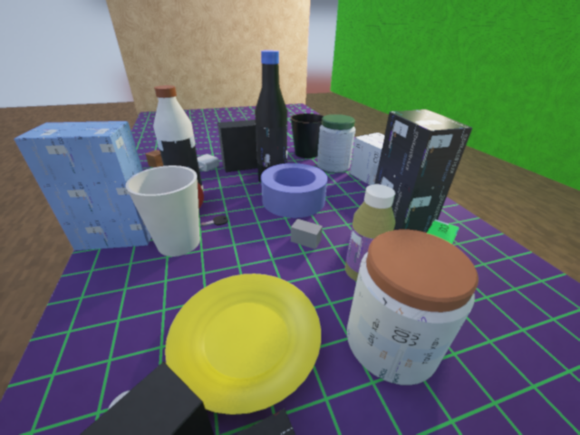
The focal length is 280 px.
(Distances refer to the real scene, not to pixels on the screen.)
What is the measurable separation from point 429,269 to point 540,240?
1843mm

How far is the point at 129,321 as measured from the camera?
0.30 m

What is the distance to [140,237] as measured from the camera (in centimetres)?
39.6

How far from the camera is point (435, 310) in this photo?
19.5cm

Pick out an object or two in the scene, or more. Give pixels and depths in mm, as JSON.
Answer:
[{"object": "cup", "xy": [306, 134], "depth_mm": 641}, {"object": "block", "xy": [306, 234], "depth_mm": 397}, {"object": "bottle", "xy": [270, 116], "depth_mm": 488}, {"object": "box", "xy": [88, 180], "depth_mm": 341}]

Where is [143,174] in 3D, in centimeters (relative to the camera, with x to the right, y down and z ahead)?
(-19.3, -5.7, 37.1)

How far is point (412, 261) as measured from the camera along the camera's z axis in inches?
8.66

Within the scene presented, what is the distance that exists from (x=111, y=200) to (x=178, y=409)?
279 millimetres

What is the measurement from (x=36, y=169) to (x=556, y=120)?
295.9cm

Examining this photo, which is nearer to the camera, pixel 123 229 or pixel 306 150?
pixel 123 229

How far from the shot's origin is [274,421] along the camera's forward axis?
203mm

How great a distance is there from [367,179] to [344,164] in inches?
2.48

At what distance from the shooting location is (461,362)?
27.0cm

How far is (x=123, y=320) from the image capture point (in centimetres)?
30.2

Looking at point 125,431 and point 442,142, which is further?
point 442,142

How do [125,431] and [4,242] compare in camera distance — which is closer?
[125,431]

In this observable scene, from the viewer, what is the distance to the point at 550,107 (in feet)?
6.93

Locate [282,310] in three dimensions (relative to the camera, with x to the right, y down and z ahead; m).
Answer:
(-0.008, 0.102, 0.308)
